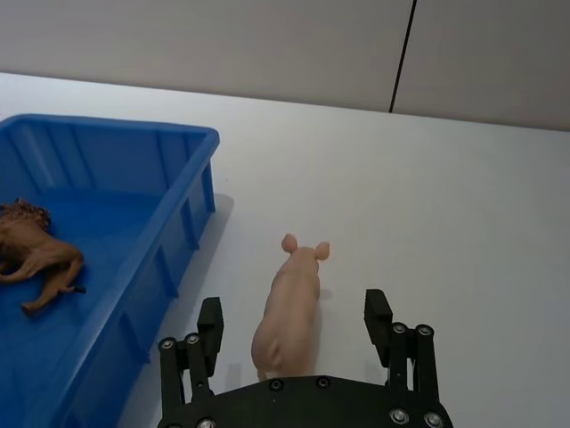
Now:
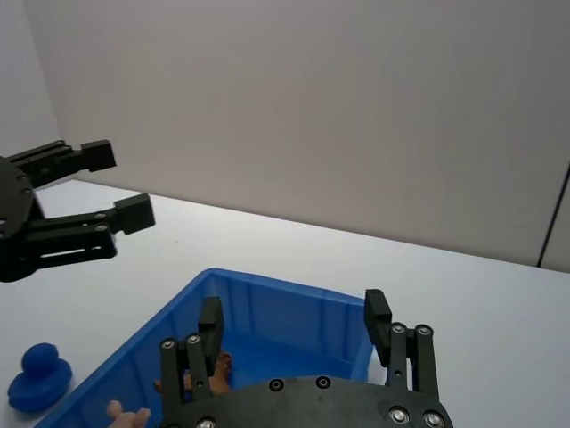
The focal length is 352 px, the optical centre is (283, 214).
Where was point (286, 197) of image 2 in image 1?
[138, 58]
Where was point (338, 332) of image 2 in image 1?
[181, 166]
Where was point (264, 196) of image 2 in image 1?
[112, 59]
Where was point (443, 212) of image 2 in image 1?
[303, 61]
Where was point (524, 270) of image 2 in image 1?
[375, 112]
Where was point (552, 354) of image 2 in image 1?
[386, 172]
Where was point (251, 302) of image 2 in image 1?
[81, 149]
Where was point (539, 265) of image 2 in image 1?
[391, 110]
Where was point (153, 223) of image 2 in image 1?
out of view
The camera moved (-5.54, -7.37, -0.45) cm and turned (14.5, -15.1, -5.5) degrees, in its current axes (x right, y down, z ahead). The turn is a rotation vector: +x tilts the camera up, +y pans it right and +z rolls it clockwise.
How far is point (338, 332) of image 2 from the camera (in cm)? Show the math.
In image 1: (181, 166)
Lens distortion: small
Without the rotation = (181, 166) rotated by (-14.5, 15.1, 5.5) degrees = (278, 251)
Parallax in y = 251 - 332 = -81 px
Pixels from centre = 251 - 214 = 37 px
Depth = (focal length × move down - pixels from centre × move ahead) / parallax = (352 × (-7.37) - 37 × (-0.45)) / (-81) = (-2594.24 - (-16.65)) / (-81) = -2577.59 / (-81) = 31.8 cm
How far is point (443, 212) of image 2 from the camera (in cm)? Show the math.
In image 1: (303, 61)
Lens distortion: small
Without the rotation = (303, 61) rotated by (-14.5, 15.1, 5.5) degrees = (405, 160)
Parallax in y = 160 - 212 = -52 px
Pixels from centre = 160 - 214 = -54 px
Depth = (focal length × move down - pixels from centre × move ahead) / parallax = (352 × (-7.37) - (-54) × (-0.45)) / (-52) = (-2594.24 - 24.3) / (-52) = -2618.54 / (-52) = 50.4 cm
